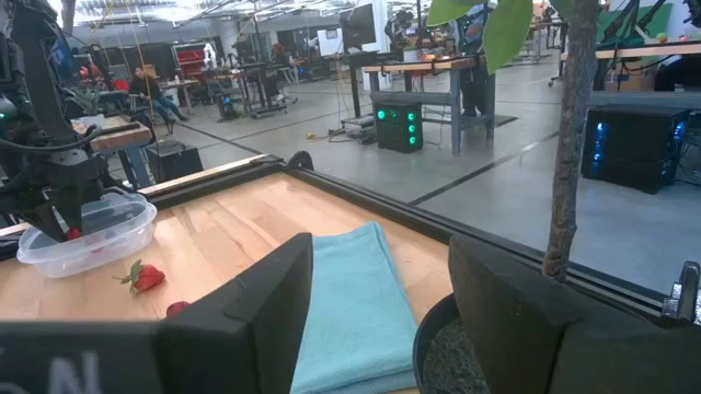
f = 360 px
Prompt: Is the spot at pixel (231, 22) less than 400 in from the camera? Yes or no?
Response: Yes.

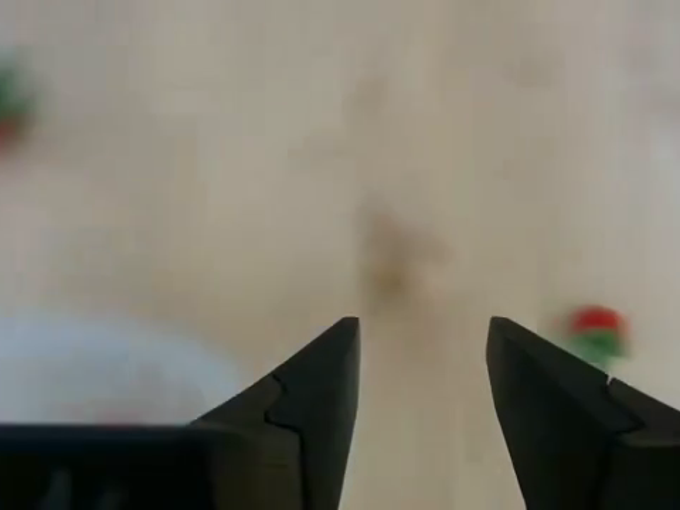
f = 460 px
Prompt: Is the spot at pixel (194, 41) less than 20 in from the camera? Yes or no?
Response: Yes.

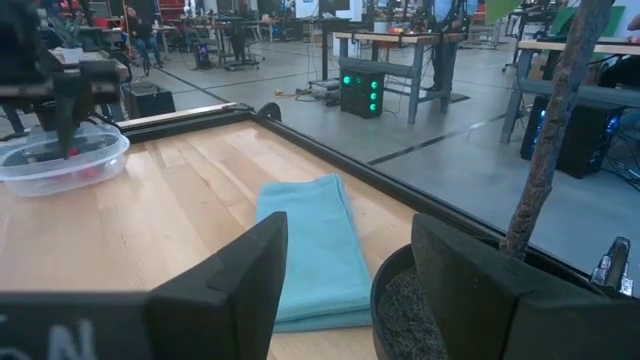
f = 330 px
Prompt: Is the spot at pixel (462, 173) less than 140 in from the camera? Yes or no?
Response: Yes.

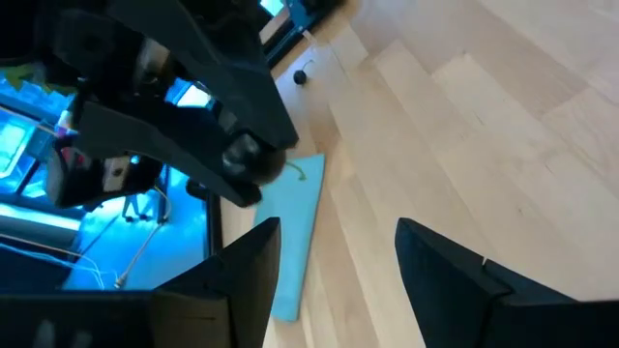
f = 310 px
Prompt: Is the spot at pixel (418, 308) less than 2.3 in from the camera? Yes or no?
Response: No.

